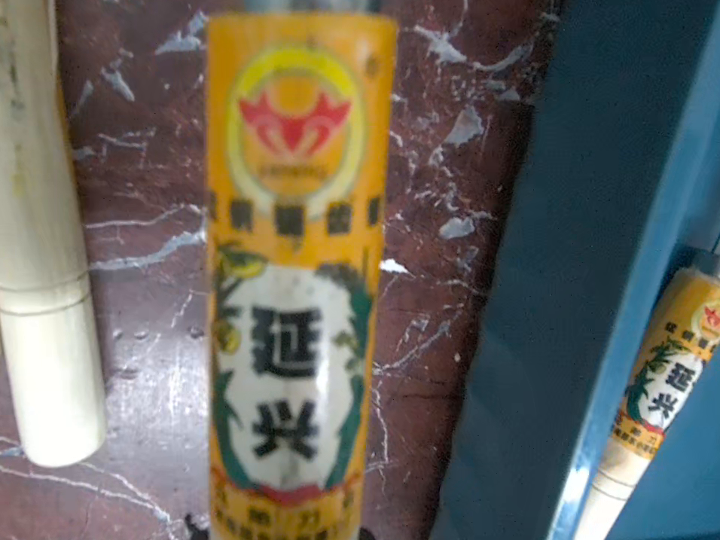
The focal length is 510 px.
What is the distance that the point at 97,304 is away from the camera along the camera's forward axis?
0.475 feet

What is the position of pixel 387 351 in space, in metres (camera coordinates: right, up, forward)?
(0.009, -0.027, 0.188)

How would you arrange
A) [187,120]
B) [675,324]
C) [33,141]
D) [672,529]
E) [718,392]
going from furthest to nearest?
[672,529]
[718,392]
[675,324]
[187,120]
[33,141]

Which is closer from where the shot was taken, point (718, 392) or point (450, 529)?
point (450, 529)

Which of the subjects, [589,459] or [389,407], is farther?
[389,407]

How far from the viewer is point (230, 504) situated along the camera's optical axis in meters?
0.066

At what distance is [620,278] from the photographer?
0.120 m

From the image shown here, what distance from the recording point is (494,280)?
18.2cm

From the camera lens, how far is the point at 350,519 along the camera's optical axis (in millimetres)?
70

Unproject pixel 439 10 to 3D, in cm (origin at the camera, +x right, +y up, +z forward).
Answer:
(2.3, 7.4, 15.9)

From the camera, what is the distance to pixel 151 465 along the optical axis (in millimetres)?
166

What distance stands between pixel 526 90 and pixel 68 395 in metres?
0.166

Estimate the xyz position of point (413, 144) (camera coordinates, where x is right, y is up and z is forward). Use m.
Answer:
(0.016, 0.038, 0.168)

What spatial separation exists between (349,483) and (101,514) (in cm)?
14.1

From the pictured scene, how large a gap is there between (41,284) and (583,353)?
13.3 cm

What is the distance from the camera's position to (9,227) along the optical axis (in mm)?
112

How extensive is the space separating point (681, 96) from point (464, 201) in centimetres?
7.7

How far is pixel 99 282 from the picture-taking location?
143 millimetres

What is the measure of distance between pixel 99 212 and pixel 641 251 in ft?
0.445

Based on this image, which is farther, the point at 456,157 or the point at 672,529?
the point at 672,529

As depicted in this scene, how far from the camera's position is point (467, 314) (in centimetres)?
19.6

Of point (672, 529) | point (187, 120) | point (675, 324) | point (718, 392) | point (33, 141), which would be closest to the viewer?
point (33, 141)

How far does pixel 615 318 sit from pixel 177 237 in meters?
0.115
